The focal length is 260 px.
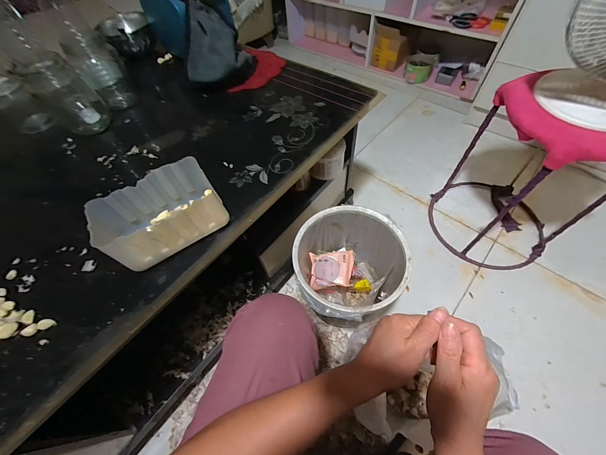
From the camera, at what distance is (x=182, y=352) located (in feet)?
2.217

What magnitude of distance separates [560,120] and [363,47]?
142.1 centimetres

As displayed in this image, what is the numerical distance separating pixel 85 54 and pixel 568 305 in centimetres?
141.1

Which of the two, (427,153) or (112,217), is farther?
(427,153)

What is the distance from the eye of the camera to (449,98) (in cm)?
136.4

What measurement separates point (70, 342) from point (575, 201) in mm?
1482

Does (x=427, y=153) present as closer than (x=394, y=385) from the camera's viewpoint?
No

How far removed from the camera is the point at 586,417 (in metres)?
0.637

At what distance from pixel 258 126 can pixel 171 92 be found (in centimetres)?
51.5

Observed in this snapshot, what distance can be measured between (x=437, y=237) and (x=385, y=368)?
2.454 feet

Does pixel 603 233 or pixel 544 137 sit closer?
pixel 544 137

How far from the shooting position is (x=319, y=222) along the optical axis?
2.118 feet

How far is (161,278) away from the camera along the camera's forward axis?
383mm

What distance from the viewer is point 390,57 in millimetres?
1489

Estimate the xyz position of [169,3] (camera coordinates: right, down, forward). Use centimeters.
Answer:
(-31.6, -53.1, 61.0)

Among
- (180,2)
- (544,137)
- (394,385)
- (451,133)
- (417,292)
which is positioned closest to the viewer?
(394,385)

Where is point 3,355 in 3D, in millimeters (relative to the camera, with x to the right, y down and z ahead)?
(-405, 173, 348)

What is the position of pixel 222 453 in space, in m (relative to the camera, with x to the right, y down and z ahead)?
(-0.073, 0.204, 0.232)

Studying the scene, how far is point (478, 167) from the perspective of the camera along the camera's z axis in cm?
116.8

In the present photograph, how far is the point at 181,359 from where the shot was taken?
26.58 inches

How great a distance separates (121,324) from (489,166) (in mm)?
1399

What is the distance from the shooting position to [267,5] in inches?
67.41

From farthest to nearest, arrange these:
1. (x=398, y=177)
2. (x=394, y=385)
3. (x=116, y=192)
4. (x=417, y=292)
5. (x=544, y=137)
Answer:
(x=398, y=177) → (x=417, y=292) → (x=544, y=137) → (x=116, y=192) → (x=394, y=385)
